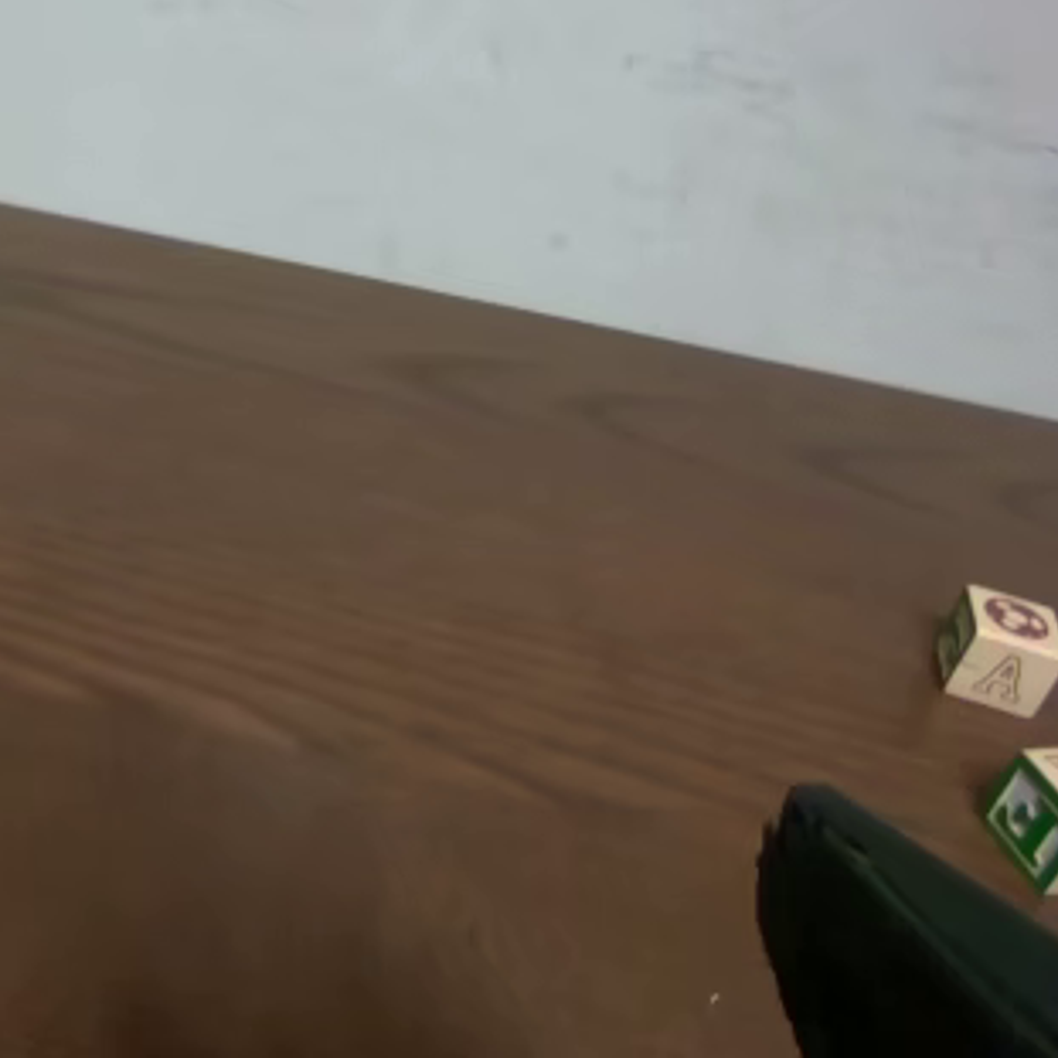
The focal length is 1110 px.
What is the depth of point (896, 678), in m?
0.393
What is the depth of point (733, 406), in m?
0.555
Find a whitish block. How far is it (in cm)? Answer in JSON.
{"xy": [998, 644], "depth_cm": 37.2}
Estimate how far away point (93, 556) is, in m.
0.383
